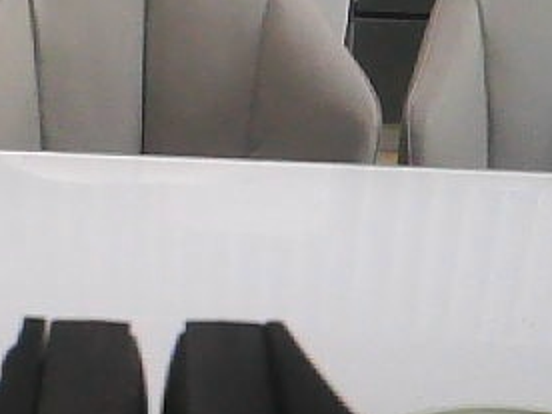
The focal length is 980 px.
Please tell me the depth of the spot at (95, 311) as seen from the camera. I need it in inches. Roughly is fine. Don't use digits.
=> twenty-three inches
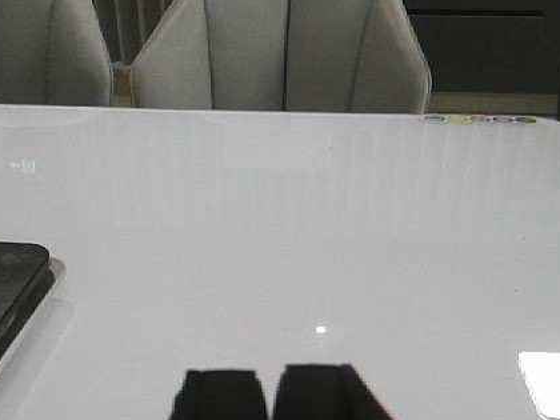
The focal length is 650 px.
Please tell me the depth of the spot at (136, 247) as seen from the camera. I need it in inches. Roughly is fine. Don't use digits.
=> twenty-one inches
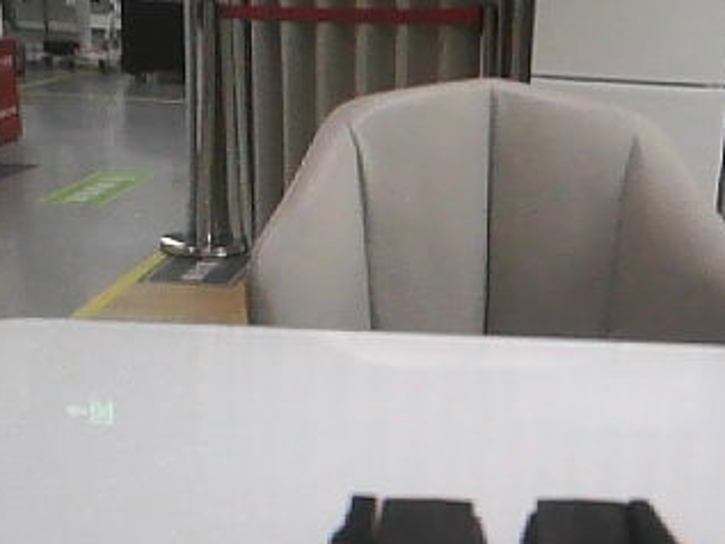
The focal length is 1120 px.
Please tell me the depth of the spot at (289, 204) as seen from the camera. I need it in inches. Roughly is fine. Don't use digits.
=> forty-three inches
